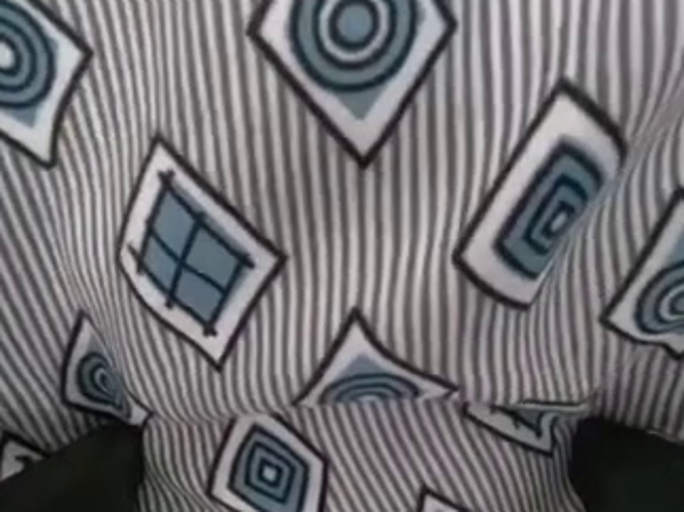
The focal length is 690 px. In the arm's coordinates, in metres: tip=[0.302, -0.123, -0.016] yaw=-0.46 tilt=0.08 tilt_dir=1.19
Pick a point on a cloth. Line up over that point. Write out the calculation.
Cloth: pixel (344, 202)
Going straight down, the gripper lands at: (359, 442)
Offset right in the image ≈ -0.004 m
Offset up in the image ≈ 0.039 m
Image right, in the arm's axes = (cos(yaw), sin(yaw)) = (cos(-0.46), sin(-0.46)) = (0.896, -0.444)
Image up, in the arm's axes = (-sin(yaw), cos(yaw)) = (0.444, 0.896)
Move = offset right * image right + offset up * image up = -0.004 * (0.896, -0.444) + 0.039 * (0.444, 0.896) = (0.014, 0.037) m
New position = tip + move = (0.302, -0.123) + (0.014, 0.037) = (0.316, -0.086) m
Distance to move = sqrt(0.014^2 + 0.037^2) = 0.040 m
Already lined up (within 0.02 m)? 0.040 >= 0.02, so no
